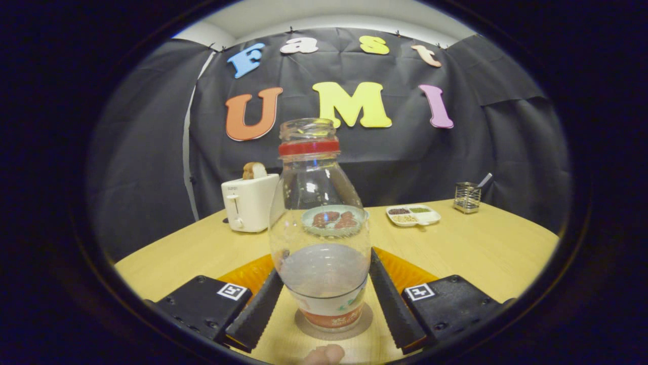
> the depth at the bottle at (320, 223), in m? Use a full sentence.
The distance between the lens and the bottle at (320, 223) is 0.090 meters.
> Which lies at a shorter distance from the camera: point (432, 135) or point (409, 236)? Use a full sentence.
Between point (432, 135) and point (409, 236), the one closer to the camera is point (409, 236).
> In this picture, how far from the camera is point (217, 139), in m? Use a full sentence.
Point (217, 139) lies at roughly 0.644 meters from the camera.
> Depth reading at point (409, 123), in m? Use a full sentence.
Point (409, 123) is at a depth of 0.626 meters.
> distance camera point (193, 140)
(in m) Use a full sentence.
The camera depth at point (193, 140) is 0.634 meters.
